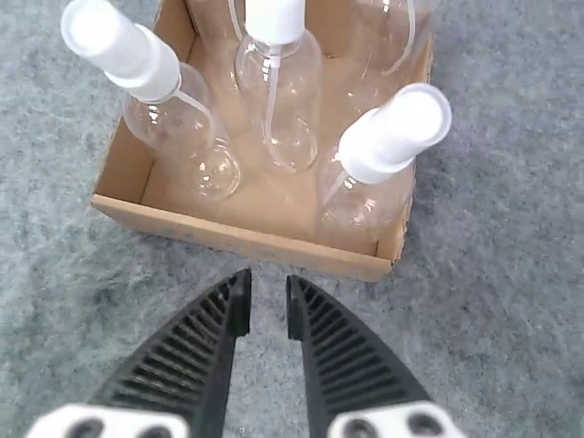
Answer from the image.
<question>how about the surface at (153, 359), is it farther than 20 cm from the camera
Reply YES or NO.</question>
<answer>NO</answer>
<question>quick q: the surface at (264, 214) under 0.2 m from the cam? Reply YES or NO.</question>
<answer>NO</answer>
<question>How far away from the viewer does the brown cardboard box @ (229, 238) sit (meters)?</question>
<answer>It's 0.213 m away.</answer>
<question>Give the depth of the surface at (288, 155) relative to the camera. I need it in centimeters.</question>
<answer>26.7 cm or so.</answer>
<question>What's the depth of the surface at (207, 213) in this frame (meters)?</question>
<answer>Depth: 0.275 m.</answer>
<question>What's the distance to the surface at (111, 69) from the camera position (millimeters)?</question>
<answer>It's roughly 143 mm from the lens.</answer>
